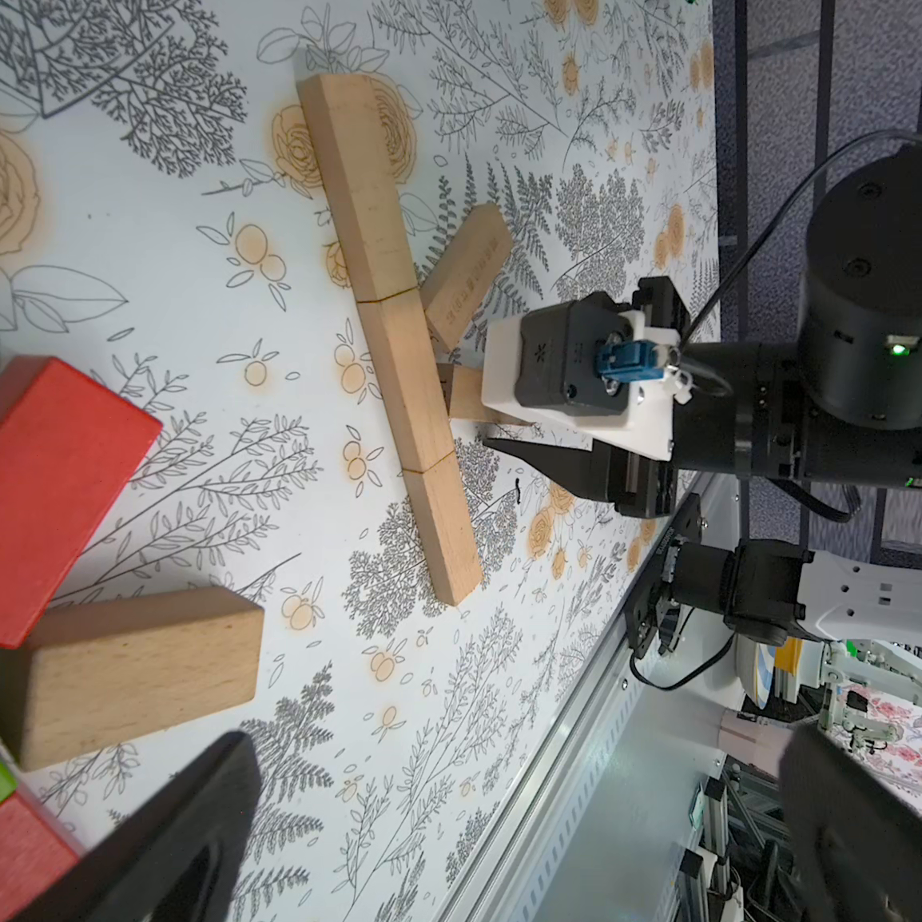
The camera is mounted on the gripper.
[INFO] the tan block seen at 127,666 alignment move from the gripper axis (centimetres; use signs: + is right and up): [-10.3, -2.6]
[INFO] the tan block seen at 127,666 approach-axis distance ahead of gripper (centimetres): 4.2
